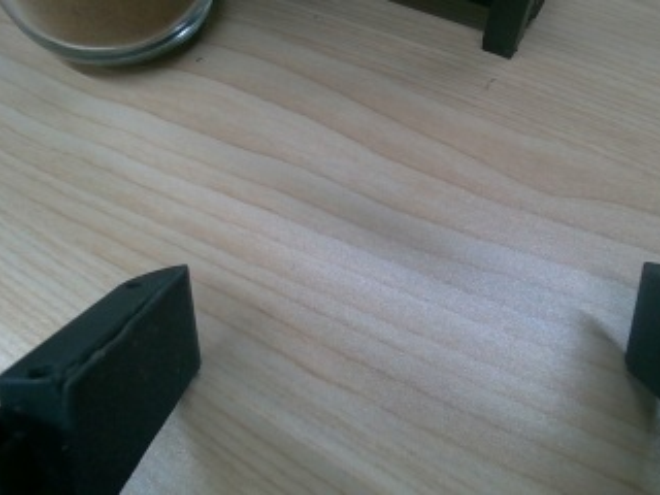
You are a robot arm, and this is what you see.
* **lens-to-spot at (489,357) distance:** 8.0 cm.
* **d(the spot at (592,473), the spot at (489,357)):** 2.4 cm.
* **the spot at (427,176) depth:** 9.9 cm.
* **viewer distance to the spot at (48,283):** 9.5 cm.
